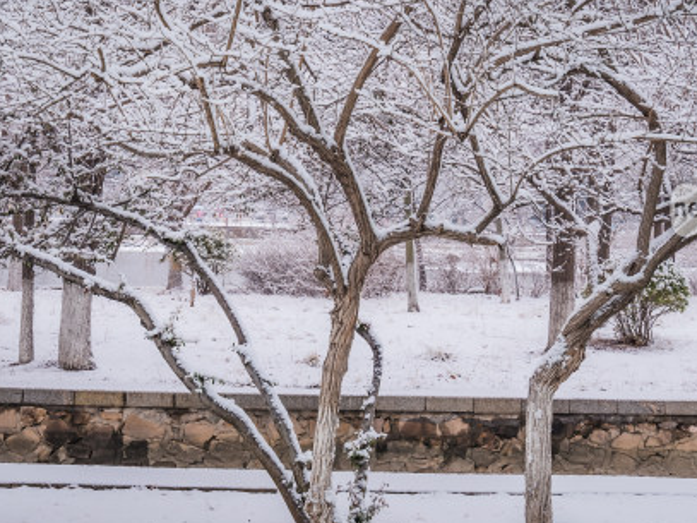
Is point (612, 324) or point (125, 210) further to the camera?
point (612, 324)

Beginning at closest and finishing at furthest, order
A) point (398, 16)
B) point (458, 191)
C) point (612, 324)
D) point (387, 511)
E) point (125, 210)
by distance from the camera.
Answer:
1. point (398, 16)
2. point (125, 210)
3. point (387, 511)
4. point (458, 191)
5. point (612, 324)

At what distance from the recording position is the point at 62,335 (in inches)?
426

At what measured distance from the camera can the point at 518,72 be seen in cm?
502

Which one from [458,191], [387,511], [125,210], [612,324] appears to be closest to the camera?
[125,210]

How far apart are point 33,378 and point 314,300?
8878 mm

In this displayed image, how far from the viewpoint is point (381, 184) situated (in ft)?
26.5

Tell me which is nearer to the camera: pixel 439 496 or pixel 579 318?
pixel 579 318

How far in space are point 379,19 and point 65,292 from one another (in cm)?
627

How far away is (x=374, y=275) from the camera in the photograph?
64.9 feet

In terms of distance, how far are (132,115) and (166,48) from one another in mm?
721

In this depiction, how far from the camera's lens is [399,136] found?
22.9 ft

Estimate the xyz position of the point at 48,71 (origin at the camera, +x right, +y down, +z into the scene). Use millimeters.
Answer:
(-1811, -1151, 5535)

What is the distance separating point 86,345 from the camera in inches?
427

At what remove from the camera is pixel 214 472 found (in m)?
8.16

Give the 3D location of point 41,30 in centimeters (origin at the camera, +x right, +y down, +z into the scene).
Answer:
(-160, -121, 477)

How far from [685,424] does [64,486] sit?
532 cm

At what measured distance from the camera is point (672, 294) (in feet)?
42.2

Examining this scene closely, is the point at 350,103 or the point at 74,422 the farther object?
the point at 74,422

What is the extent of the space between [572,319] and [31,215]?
7.90 meters

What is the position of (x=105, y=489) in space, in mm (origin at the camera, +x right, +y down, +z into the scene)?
(-1933, 1805, 7468)

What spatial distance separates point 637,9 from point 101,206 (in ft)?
12.4

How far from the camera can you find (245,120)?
6.28m
